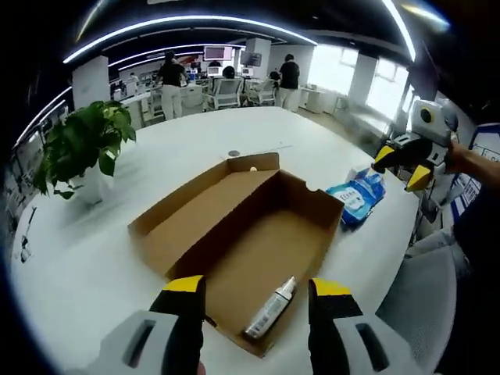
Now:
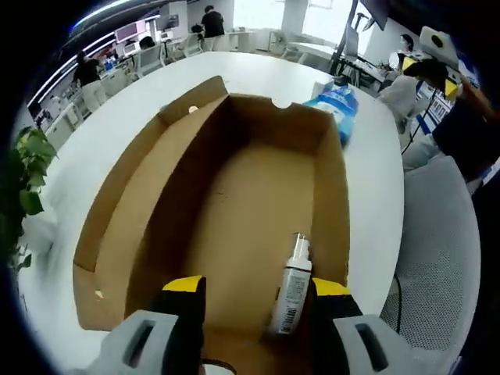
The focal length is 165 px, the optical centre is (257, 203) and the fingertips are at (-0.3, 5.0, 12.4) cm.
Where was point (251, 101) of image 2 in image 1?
[292, 180]
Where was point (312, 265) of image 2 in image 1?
[291, 297]
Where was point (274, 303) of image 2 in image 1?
[257, 311]
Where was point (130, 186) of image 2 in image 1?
[192, 203]
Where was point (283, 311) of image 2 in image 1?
[261, 316]
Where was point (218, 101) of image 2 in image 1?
[271, 173]
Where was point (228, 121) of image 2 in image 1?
[274, 188]
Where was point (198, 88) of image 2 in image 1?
[260, 156]
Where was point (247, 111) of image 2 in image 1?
[288, 185]
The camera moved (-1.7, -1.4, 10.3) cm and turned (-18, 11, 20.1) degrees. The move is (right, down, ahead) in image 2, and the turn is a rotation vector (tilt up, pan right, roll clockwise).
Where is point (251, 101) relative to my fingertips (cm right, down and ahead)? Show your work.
Same point in image 1: (292, 180)
Lens distortion: too large to triangulate
Depth by eye ≈ 19.6 cm
Right of the camera ≈ -0.9 cm
Down from the camera ≈ -14.0 cm
From the fingertips = (right, down, depth) - fingertips = (-0.9, -14.0, 19.6) - (-0.3, 5.0, 12.4) = (-0.6, -19.0, 7.2) cm
Between the fingers? no
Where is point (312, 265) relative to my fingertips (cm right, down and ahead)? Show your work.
Same point in image 1: (291, 297)
Lens distortion: too large to triangulate
Depth by eye ≈ 15.8 cm
Right of the camera ≈ 5.7 cm
Down from the camera ≈ 6.5 cm
From the fingertips = (right, down, depth) - fingertips = (5.7, 6.5, 15.8) - (-0.3, 5.0, 12.4) = (6.0, 1.5, 3.4) cm
Between the fingers? no
